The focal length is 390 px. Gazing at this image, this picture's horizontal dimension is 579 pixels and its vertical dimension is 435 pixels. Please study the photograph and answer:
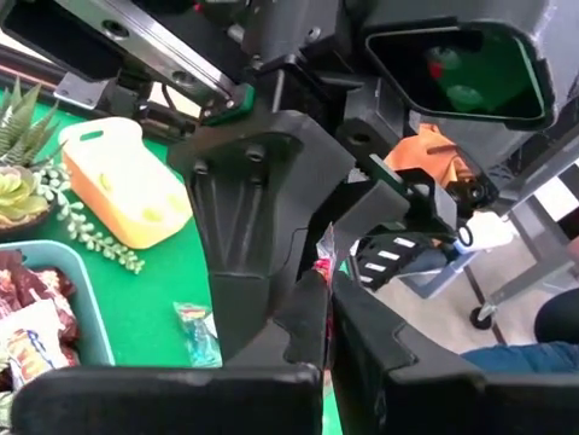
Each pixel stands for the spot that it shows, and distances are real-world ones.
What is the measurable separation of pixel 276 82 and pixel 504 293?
7.601 feet

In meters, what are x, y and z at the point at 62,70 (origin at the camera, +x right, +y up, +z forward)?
(-0.320, 0.207, 0.537)

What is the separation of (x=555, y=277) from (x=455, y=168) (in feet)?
3.940

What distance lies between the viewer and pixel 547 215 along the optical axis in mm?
2584

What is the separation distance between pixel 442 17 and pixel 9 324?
0.307 metres

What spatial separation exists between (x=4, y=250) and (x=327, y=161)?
0.283 m

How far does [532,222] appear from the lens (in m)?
2.513

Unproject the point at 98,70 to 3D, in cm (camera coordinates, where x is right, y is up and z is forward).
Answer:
(-5.7, 4.4, 11.5)

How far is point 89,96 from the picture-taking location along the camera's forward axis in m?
0.517

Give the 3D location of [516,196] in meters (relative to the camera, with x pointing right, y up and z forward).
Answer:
(0.388, 0.036, 0.677)

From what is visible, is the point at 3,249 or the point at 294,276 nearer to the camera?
the point at 294,276

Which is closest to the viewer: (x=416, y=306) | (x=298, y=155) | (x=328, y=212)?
(x=298, y=155)

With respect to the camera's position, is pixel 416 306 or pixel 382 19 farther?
pixel 416 306

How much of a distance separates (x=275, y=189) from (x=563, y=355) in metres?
0.761

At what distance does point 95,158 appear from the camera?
16.44 inches

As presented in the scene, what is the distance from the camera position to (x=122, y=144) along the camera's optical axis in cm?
46.4

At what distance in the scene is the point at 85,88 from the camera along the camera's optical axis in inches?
20.59

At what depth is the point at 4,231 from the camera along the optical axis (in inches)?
12.08

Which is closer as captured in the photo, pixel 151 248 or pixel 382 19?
pixel 382 19

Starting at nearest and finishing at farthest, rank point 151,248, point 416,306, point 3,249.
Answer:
point 3,249
point 151,248
point 416,306

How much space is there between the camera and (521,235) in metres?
2.436

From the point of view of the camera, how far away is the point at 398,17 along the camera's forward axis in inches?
4.50

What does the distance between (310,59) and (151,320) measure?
33.3 centimetres
